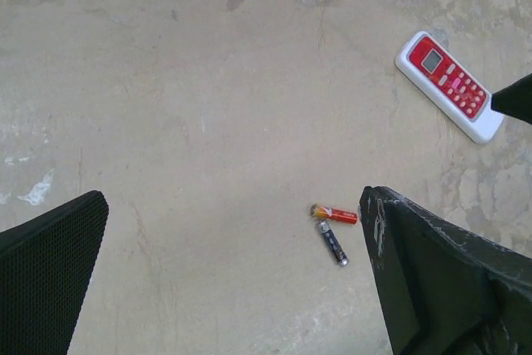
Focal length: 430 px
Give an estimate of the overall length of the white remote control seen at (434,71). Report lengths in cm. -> 13.4 cm
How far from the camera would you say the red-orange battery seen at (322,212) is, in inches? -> 15.0 in
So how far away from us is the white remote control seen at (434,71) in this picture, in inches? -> 17.8 in
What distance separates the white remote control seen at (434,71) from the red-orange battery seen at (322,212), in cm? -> 19.7 cm
